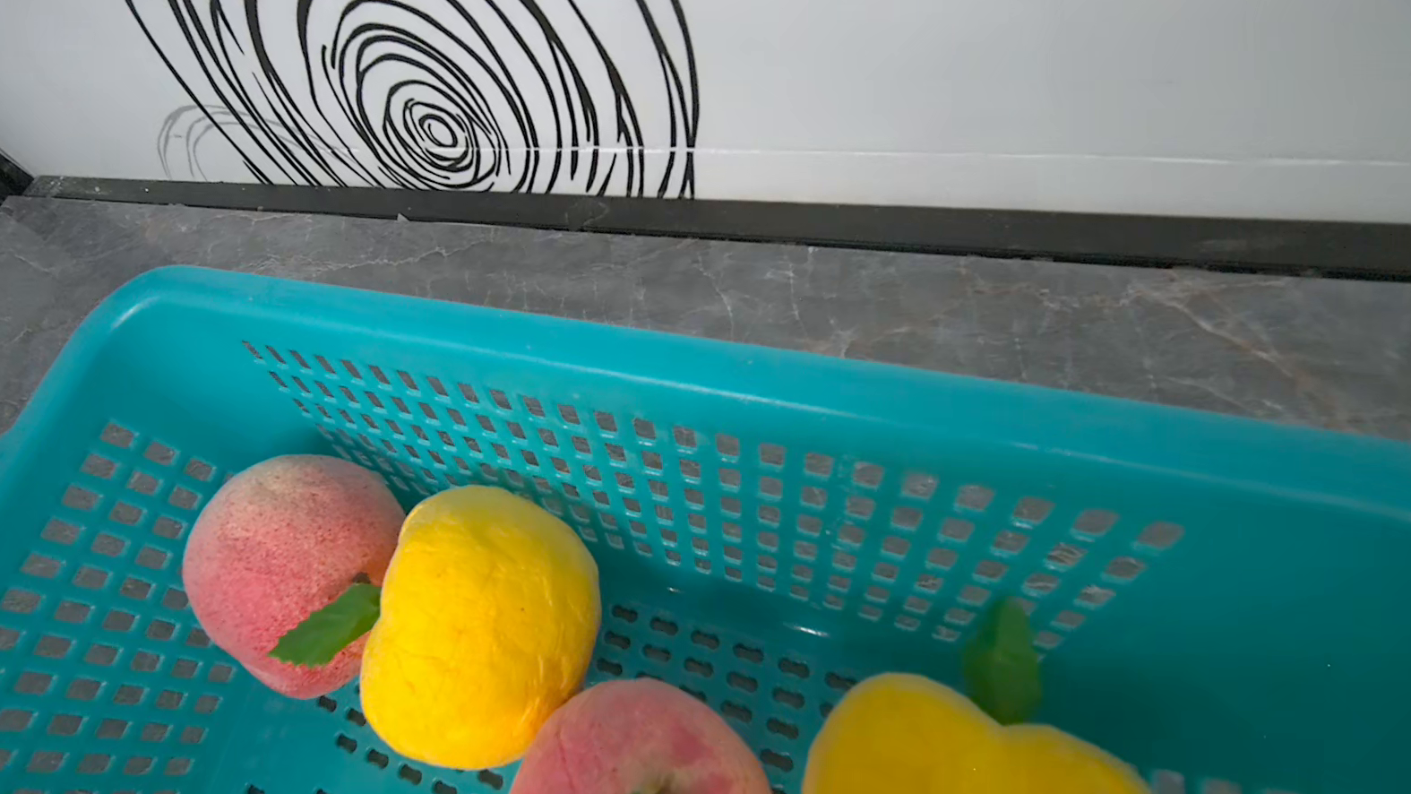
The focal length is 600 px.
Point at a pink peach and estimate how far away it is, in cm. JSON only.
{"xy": [298, 525], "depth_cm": 19.0}
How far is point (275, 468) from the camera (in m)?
0.20
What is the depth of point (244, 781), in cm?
23.3
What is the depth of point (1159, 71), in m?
0.21
